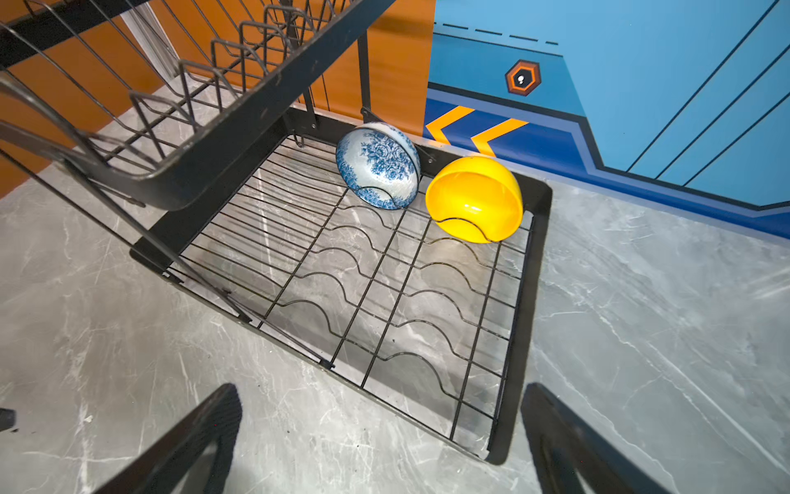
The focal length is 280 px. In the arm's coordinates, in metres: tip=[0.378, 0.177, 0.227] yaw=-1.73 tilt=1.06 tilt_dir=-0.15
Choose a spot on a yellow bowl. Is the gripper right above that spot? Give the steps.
Yellow bowl: pixel (474, 199)
Going straight down, the gripper lands at: (388, 424)
Error right in the image ≈ 0.115 m
Error up in the image ≈ 0.225 m
Image right, in the arm's axes = (cos(yaw), sin(yaw)) = (cos(-1.73), sin(-1.73)) = (-0.159, -0.987)
Image up, in the arm's axes = (-sin(yaw), cos(yaw)) = (0.987, -0.159)
Move = error right × image right + error up × image up = 0.115 × (-0.159, -0.987) + 0.225 × (0.987, -0.159) = (0.204, -0.149) m
Target = tip + move = (0.378, 0.177) + (0.204, -0.149) = (0.582, 0.028) m
Length of the move = √(0.204² + (-0.149)²) = 0.253 m
Lined up (within 0.02 m)? 0.253 ≥ 0.02, so no
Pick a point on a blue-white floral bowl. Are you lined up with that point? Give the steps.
Blue-white floral bowl: pixel (379, 165)
Going straight down, the gripper lands at: (388, 424)
Error right in the image ≈ -0.008 m
Error up in the image ≈ 0.296 m
Image right, in the arm's axes = (cos(yaw), sin(yaw)) = (cos(-1.73), sin(-1.73)) = (-0.159, -0.987)
Image up, in the arm's axes = (-sin(yaw), cos(yaw)) = (0.987, -0.159)
Move = error right × image right + error up × image up = -0.008 × (-0.159, -0.987) + 0.296 × (0.987, -0.159) = (0.293, -0.039) m
Target = tip + move = (0.378, 0.177) + (0.293, -0.039) = (0.671, 0.138) m
Length of the move = √(0.293² + (-0.039)²) = 0.296 m
Lined up (within 0.02 m)? 0.296 ≥ 0.02, so no
